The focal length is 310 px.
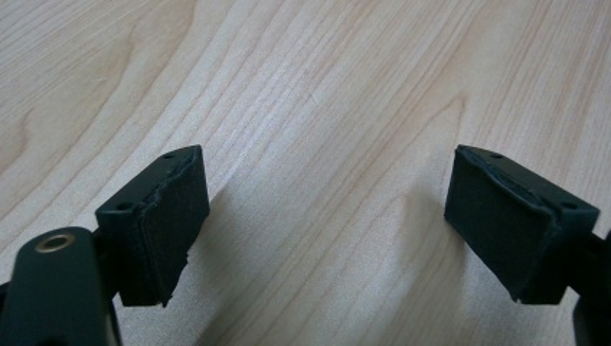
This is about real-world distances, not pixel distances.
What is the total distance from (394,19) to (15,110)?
0.16m

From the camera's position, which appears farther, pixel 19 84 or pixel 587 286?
pixel 19 84

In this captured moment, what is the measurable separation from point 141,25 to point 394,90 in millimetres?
112

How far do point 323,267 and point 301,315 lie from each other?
0.049 ft

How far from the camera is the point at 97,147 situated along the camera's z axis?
111mm

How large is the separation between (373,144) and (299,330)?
6.5 cm

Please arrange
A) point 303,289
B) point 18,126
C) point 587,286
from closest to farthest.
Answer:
point 587,286
point 303,289
point 18,126

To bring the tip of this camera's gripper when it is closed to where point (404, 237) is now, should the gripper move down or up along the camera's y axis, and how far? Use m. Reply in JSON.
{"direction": "down", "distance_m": 0.018}

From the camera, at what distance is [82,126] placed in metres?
0.12

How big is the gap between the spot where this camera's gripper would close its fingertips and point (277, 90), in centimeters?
4.2

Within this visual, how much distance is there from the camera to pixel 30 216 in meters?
0.10

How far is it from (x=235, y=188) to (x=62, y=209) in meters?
0.06

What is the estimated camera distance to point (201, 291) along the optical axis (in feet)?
0.30

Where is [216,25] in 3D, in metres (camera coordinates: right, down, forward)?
(-0.039, -0.065, 0.136)

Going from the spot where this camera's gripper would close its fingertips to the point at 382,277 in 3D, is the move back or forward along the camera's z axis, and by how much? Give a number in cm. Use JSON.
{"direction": "back", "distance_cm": 1.8}

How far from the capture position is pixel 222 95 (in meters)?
0.12

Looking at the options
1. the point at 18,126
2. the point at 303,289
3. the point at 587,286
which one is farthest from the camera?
the point at 18,126

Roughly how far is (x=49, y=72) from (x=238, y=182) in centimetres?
9.4

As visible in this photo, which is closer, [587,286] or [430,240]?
[587,286]

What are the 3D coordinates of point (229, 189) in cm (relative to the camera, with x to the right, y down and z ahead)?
(-2.5, 0.5, 10.5)

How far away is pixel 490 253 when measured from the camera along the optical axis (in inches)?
3.04

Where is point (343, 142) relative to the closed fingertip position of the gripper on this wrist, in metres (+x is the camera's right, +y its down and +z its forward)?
(0.004, -0.013, 0.001)

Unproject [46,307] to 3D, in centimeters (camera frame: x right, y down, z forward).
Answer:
(-3.9, 2.1, 4.7)

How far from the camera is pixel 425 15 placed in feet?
0.46

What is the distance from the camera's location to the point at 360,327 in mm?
88

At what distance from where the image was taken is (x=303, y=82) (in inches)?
4.87
